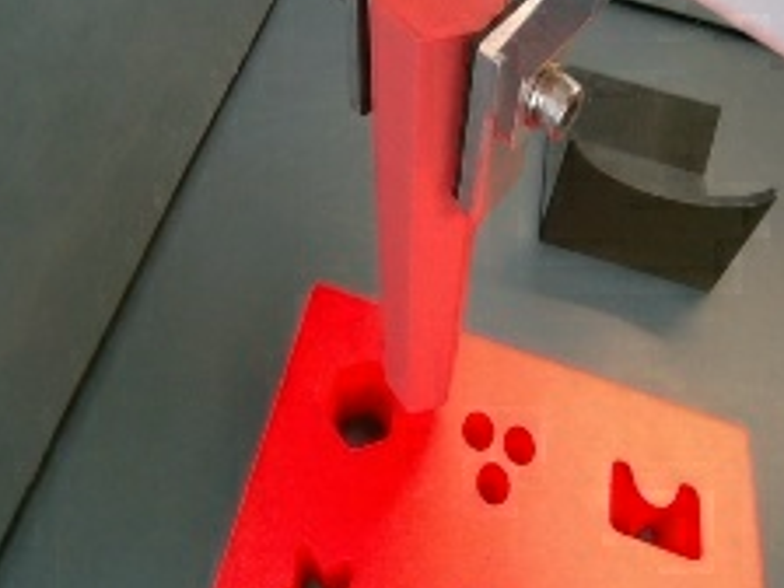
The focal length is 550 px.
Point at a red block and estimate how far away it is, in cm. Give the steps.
Pixel: (586, 530)
Opposite edges: (250, 486), (750, 486)
Apparent size = 750 - 250 = 500 px
Physical size ≈ 23.6 cm
Depth = focal length · physical size / apparent size = 550 · 23.6 / 500 = 26.0 cm
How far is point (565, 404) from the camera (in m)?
0.27
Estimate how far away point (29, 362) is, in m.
0.29
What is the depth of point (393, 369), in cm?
22.4
